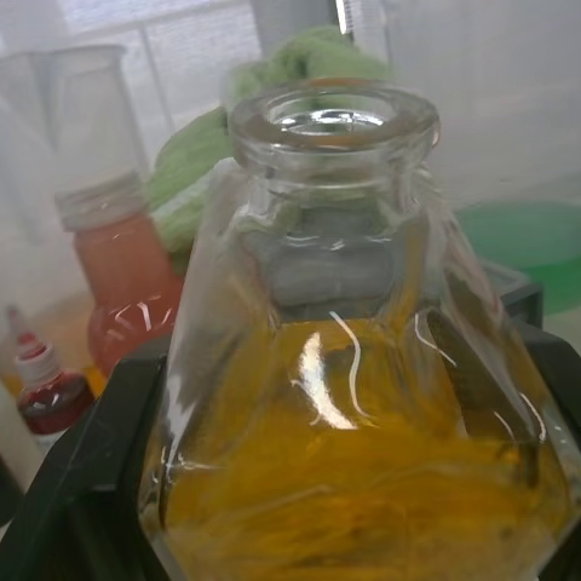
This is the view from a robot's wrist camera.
Question: If a hook dragged the cap located at (x=99, y=205) horizontally until it lined up with the picture's centre, would it move right or left?
Answer: right

Question: Would the test x > width / 2 evaluate to true for the cap located at (x=99, y=205)?
Answer: no

